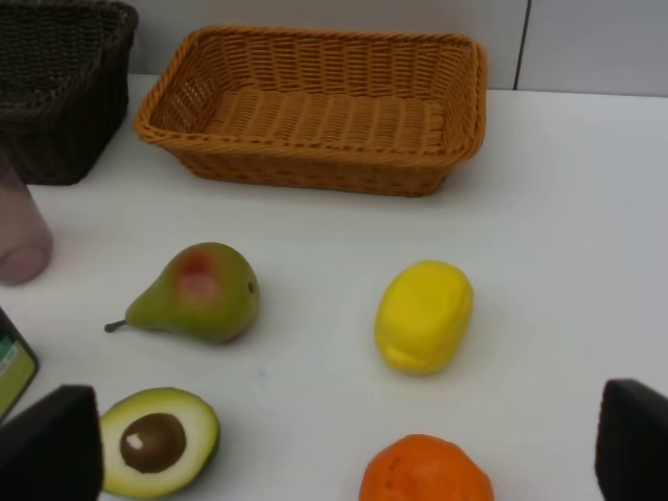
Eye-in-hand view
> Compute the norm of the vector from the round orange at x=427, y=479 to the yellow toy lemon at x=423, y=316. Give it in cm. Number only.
10.5
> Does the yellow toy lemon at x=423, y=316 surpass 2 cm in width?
Yes
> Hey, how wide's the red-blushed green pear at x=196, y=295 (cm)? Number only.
7.6
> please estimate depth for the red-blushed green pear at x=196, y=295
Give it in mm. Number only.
426
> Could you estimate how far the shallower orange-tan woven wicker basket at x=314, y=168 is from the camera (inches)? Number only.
21.0
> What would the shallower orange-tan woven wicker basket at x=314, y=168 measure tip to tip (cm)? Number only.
29.6
